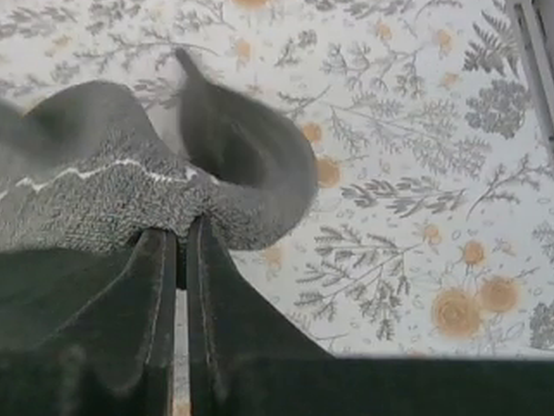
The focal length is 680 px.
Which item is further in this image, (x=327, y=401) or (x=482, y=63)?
(x=482, y=63)

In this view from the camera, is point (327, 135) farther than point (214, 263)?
Yes

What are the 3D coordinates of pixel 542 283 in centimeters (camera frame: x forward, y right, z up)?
(60.9, 22.1, -6.2)

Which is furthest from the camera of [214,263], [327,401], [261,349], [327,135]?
[327,135]

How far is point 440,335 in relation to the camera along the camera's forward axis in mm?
587

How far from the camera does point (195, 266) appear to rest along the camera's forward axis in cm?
11.3

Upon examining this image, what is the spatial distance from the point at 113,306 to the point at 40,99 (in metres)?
0.56

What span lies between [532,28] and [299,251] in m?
0.33

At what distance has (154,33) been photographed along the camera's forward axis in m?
0.64

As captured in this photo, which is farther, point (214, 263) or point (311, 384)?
point (214, 263)

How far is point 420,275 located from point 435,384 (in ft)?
1.89

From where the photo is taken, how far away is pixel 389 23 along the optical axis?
0.67m

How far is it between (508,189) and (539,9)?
0.725 feet

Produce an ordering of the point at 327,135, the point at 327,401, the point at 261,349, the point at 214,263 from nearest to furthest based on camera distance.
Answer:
the point at 327,401 < the point at 261,349 < the point at 214,263 < the point at 327,135

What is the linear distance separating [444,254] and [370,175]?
0.302 ft

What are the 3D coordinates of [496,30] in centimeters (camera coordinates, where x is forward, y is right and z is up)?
(67.9, 21.2, 17.4)

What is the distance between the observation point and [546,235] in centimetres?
62.1

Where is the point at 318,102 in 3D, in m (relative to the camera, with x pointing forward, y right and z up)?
(0.638, 0.038, 0.099)

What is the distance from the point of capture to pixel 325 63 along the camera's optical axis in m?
0.65

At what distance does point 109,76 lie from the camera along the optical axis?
2.051ft

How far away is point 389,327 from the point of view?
0.58 m

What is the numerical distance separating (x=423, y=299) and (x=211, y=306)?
20.45 inches

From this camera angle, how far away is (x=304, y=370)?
35 mm
